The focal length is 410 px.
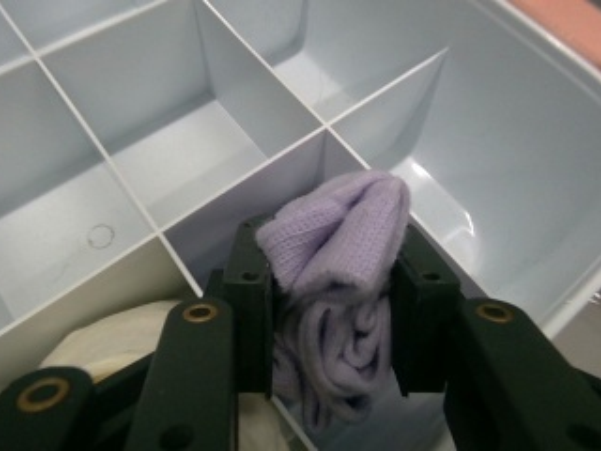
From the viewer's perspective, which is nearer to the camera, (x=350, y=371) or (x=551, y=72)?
(x=350, y=371)

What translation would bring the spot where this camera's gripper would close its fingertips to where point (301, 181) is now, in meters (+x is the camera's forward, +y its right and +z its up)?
(0.033, -0.004, 0.023)

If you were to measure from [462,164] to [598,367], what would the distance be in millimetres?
95

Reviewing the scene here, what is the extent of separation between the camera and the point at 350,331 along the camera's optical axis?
0.086 m

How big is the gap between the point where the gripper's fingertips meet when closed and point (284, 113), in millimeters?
59

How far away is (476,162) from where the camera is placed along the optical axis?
16.7cm

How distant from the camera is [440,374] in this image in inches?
3.14

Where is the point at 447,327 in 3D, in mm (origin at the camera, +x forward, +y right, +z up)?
(75, 27, -19)

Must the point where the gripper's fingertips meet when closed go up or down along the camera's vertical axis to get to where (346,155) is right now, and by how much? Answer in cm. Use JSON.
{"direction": "up", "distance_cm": 3.0}

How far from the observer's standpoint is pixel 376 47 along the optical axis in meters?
0.177

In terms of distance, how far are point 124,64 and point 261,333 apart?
5.12 inches

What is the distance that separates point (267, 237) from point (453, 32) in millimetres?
109

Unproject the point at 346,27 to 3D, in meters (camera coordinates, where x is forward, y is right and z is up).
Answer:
(0.184, 0.021, 0.089)

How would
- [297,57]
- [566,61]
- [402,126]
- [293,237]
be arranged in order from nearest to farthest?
[293,237], [566,61], [402,126], [297,57]

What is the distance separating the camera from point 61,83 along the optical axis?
143 millimetres

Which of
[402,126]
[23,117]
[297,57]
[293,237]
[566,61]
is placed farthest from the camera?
[297,57]

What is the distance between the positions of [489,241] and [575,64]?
75 mm

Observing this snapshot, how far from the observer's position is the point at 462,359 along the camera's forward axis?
2.72 inches

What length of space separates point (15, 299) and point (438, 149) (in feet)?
0.599

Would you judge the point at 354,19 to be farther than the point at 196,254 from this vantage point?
Yes

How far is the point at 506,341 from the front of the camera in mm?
63

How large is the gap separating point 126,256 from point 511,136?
0.134m

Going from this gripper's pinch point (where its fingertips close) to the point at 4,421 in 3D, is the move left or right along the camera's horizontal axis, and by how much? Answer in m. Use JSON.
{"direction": "left", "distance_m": 0.041}

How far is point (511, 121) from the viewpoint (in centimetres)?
14.5

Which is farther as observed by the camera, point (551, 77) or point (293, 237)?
point (551, 77)

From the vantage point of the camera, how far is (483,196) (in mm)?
170

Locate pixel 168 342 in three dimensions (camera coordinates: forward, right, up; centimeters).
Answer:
(6.2, -2.0, -1.8)
